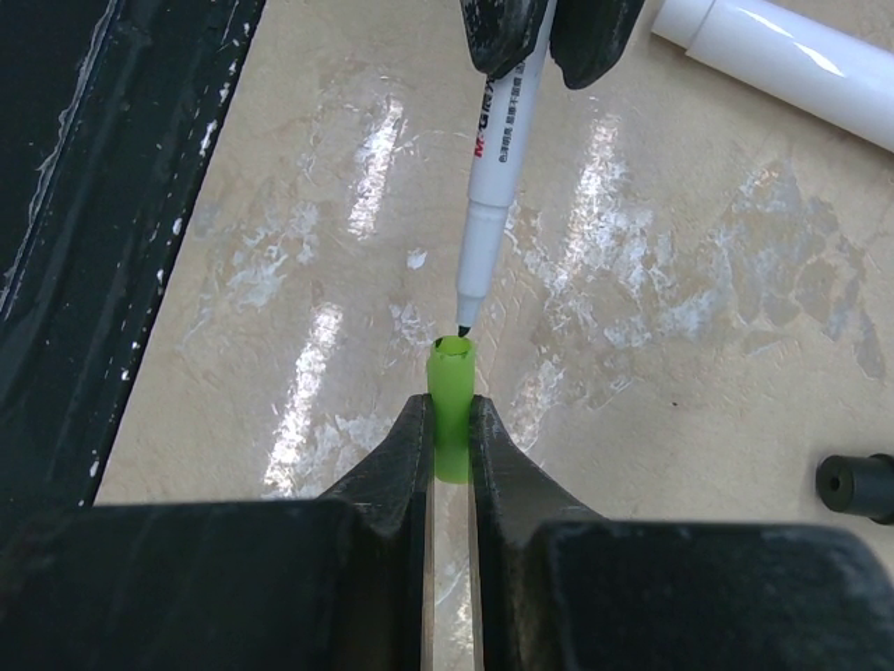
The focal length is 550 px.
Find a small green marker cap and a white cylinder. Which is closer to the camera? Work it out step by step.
Small green marker cap: pixel (451, 362), depth ≈ 13.2 cm
White cylinder: pixel (817, 69), depth ≈ 24.2 cm
Depths: 13.2 < 24.2
Closer: small green marker cap
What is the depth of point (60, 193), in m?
0.249
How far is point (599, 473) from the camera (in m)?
0.251
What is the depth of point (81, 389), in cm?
24.3
